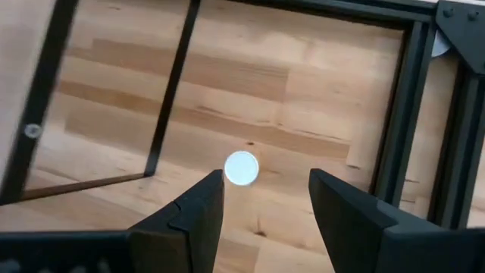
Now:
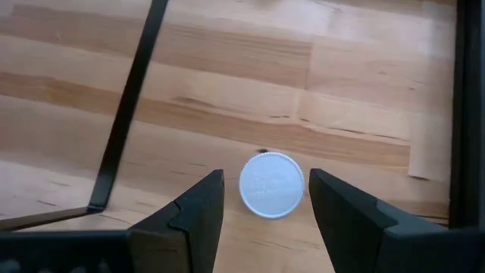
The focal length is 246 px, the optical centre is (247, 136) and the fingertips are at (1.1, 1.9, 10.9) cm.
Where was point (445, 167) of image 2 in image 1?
[372, 160]
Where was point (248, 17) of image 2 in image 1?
[245, 49]
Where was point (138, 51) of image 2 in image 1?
[172, 73]
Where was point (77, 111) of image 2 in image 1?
[135, 113]
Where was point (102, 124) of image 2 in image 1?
[151, 122]
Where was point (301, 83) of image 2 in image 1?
[279, 98]
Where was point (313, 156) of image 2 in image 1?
[283, 148]
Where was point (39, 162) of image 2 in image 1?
[113, 144]
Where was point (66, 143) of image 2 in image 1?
[129, 133]
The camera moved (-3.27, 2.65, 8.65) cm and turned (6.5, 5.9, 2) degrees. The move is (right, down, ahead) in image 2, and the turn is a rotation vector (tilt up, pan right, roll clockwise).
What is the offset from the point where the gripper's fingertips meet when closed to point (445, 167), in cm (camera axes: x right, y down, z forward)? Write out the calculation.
In image 1: (372, 160)
Lens distortion: small
With the camera's turn undone = (372, 160) rotated by (-6.5, -5.9, -2) degrees = (345, 183)
Shift in x = 345 - 445 = -100 px
Pixels from centre = 345 - 247 = 98 px
Depth = (focal length * move right - pixels from centre * move ahead) / shift = (246 * (-3.27) - 98 * 8.65) / (-100) = (-804.42 - 847.7) / (-100) = -1652.12 / (-100) = 16.5 cm
Right of the camera ~ 13.5 cm
Down from the camera ~ 2.1 cm
From the fingertips = (right, down, depth) - fingertips = (13.5, 2.1, 16.5) - (1.1, 1.9, 10.9) = (12.4, 0.2, 5.6) cm
Would the fingertips close on that exact spot? no
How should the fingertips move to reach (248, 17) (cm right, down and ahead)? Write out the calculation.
In image 1: (245, 49)
Lens distortion: small
With the camera's turn undone = (245, 49) rotated by (-6.5, -5.9, -2) degrees = (218, 79)
Shift in y = 79 - 17 = 62 px
Pixels from centre = 79 - 136 = -57 px
Depth = (focal length * move down - pixels from centre * move ahead) / shift = (246 * 2.65 - (-57) * 8.65) / 62 = (651.9 - (-493.05)) / 62 = 1144.95 / 62 = 18.5 cm
Right of the camera = (x - centre x) * depth / focal length = (248 - 247) * 18.5 / 246 = 0.1 cm
Down from the camera = (y - centre y) * depth / focal length = (17 - 136) * 18.5 / 246 = -8.9 cm
From the fingertips = (right, down, depth) - fingertips = (0.1, -8.9, 18.5) - (1.1, 1.9, 10.9) = (-1.0, -10.8, 7.6) cm
Would the fingertips close on that exact spot? no
